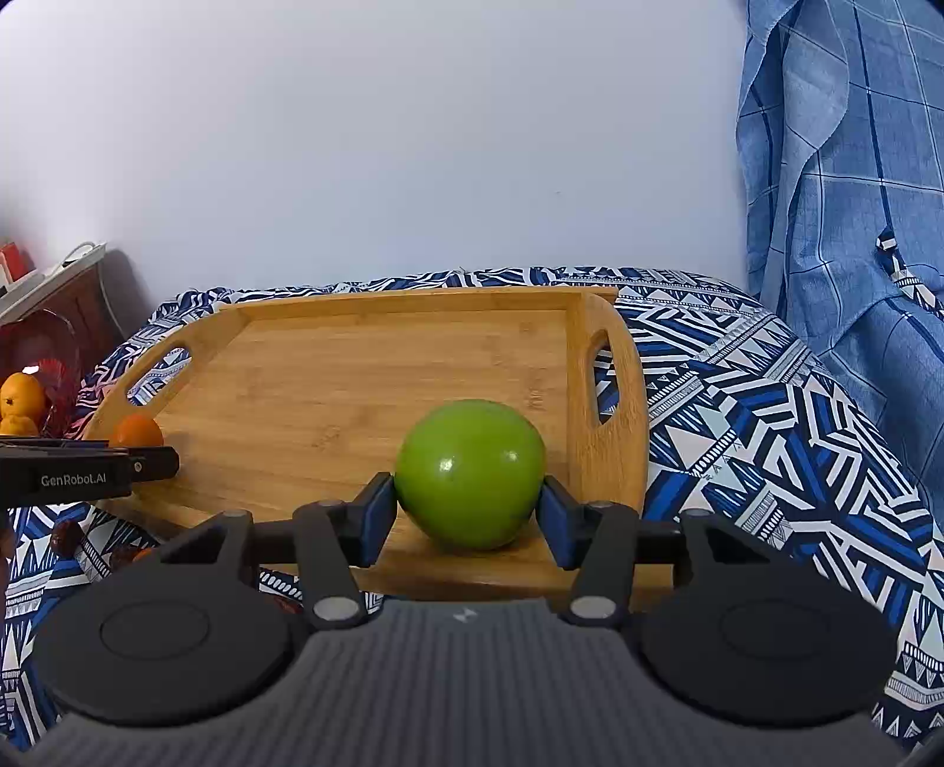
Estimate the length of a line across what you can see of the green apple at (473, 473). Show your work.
Real size ≈ 4.4 cm
Edge pixels: (399, 452), (538, 493)
Size in the image = √((538 − 399)² + (493 − 452)²) = 145 px
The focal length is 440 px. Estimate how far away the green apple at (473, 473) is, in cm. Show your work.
Distance from the camera = focal length × real size ÷ size in the image = 440 × 4.4 ÷ 145 = 13.4 cm
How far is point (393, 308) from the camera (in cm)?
36.3
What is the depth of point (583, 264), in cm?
52.6
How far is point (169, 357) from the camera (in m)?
0.389
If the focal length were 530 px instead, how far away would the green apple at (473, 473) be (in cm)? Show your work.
Distance from the camera = focal length × real size ÷ size in the image = 530 × 4.4 ÷ 145 = 16.1 cm
